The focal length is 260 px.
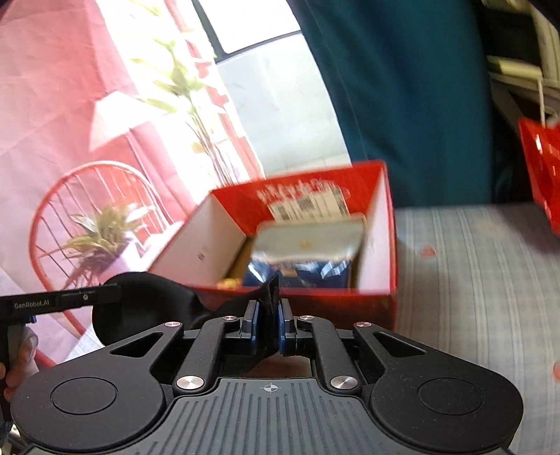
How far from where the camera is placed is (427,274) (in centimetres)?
30.8

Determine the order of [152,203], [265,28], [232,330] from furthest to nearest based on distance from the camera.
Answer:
[265,28], [152,203], [232,330]

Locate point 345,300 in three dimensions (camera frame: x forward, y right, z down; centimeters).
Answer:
(19.4, 6.1, 4.3)

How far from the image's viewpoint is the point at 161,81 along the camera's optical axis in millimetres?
655

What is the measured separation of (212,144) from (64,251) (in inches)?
24.02

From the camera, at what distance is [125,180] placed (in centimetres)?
60.5

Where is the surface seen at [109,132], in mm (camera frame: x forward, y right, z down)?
(542, -409, -292)

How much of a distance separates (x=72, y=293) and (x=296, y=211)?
1.128 feet

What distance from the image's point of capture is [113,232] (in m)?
0.58

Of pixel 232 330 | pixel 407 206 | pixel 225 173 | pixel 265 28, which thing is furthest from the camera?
pixel 265 28

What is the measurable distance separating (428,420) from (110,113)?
0.77m

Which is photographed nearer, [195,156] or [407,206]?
[407,206]

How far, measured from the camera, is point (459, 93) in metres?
0.25

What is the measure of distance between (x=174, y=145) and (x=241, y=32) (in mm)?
1504

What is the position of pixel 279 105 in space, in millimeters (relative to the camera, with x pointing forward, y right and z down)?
(1767, 92, -1042)

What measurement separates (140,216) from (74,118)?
1.084ft

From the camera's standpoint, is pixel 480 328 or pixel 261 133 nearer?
pixel 480 328

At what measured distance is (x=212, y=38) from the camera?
151.7 cm

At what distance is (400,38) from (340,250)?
1.076 ft

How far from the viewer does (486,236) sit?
0.30 m

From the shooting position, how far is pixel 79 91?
1.453 ft

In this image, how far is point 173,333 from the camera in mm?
79

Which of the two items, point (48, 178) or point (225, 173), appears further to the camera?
point (225, 173)
